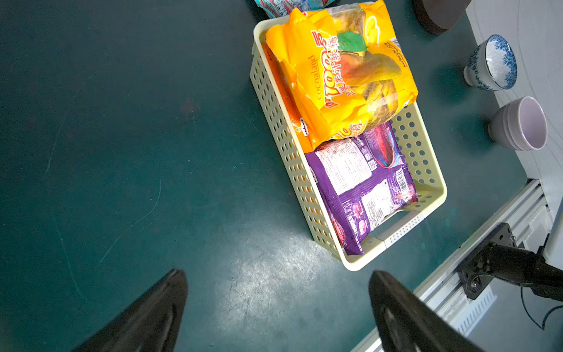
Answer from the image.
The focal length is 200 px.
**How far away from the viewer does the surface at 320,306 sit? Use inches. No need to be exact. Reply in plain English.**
The range from the camera to the surface at 320,306 is 12 in.

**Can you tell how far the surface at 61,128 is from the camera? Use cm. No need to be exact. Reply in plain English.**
Relative to the camera, the surface at 61,128 sits at a depth of 22 cm.

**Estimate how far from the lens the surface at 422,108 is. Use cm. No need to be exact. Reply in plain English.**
From the viewpoint of this photo, the surface at 422,108 is 41 cm away.

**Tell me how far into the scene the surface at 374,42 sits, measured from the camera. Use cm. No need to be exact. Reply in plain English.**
From the lens, the surface at 374,42 is about 23 cm away.

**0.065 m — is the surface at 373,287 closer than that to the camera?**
No

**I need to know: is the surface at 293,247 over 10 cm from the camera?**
Yes

